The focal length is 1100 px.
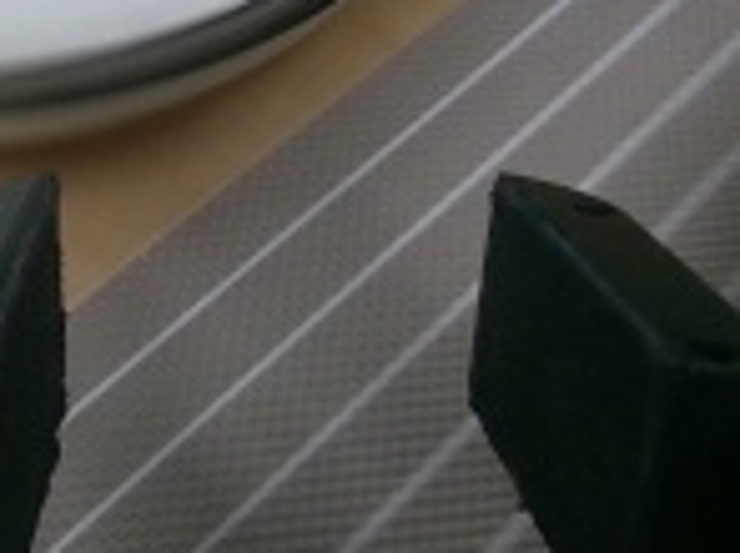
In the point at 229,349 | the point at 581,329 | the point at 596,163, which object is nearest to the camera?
the point at 581,329

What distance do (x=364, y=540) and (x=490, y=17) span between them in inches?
3.69

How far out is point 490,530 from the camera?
0.482 ft

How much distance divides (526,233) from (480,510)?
0.211 ft

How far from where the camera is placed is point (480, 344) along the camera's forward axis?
0.338 ft

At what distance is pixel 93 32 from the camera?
160 mm

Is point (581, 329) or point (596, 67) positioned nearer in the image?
point (581, 329)

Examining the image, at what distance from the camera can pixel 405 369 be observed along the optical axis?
15.6cm

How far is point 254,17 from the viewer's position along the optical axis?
0.136 m

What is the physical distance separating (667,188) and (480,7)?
0.044 meters

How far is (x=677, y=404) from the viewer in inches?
2.91

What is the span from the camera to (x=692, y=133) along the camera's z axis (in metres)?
0.185

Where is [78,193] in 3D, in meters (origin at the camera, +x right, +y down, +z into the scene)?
(-0.044, -0.013, 0.162)

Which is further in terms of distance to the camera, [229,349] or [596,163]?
[596,163]

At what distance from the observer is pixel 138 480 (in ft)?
0.467

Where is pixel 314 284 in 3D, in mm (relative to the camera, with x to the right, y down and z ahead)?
(-9, 1, 161)

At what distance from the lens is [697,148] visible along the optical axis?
0.601 feet

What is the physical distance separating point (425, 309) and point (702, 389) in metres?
0.089

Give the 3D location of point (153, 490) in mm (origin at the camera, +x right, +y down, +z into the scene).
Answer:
(-28, 28, 142)

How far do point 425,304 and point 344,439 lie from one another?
0.96 inches

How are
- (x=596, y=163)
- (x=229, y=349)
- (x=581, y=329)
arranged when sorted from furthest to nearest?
(x=596, y=163), (x=229, y=349), (x=581, y=329)

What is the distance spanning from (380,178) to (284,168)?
0.048ft

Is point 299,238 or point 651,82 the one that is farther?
point 651,82
